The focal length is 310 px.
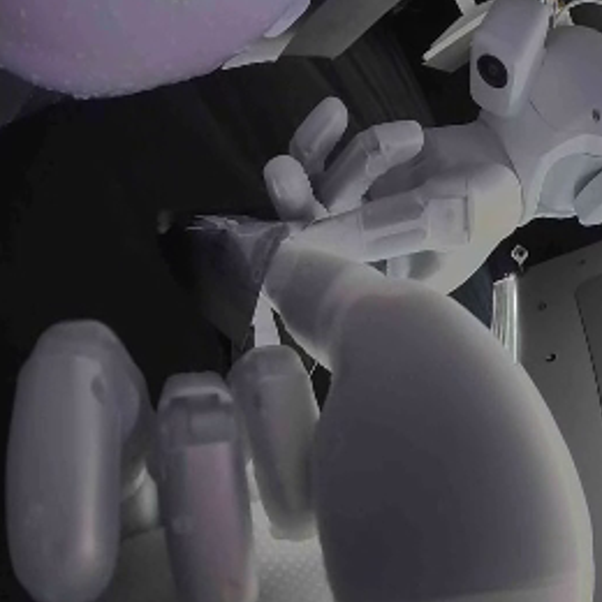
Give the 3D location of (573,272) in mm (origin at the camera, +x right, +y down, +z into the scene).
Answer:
(2389, -276, 2094)

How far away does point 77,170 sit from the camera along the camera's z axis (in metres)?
0.445

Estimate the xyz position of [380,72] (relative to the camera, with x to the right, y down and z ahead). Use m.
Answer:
(0.454, -1.123, 1.684)

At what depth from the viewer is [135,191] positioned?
1.712 feet

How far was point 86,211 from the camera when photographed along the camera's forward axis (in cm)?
45.2

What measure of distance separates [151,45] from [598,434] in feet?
6.596

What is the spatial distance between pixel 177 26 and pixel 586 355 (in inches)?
93.95

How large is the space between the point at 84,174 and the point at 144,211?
0.402ft

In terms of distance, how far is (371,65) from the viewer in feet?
5.250

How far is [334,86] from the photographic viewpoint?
3.914ft

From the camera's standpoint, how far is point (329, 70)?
1.203 metres

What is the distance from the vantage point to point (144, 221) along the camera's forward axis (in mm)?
528

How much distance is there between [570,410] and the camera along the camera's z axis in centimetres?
133.7

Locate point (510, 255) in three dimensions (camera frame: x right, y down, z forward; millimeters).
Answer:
(2107, -418, 2703)

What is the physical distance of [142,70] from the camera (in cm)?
9.4
